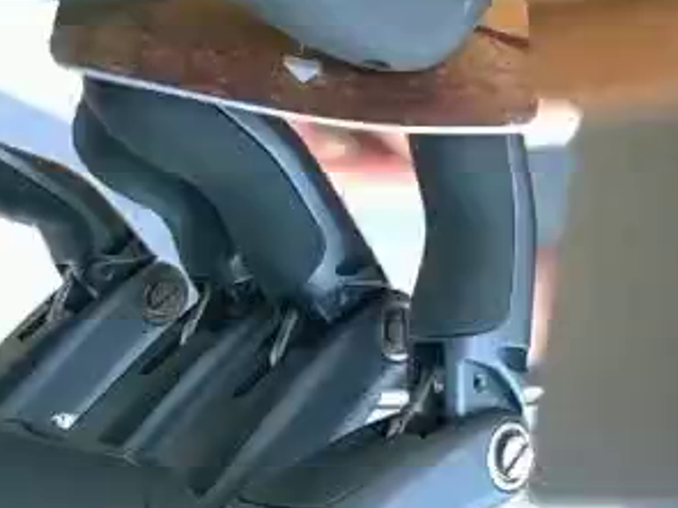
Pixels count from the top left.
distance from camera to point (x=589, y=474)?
11.4 inches
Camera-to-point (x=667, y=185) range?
12.5 inches
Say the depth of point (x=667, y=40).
8.6 inches
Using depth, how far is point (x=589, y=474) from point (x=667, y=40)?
5.3 inches
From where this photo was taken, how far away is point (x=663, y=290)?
11.8 inches
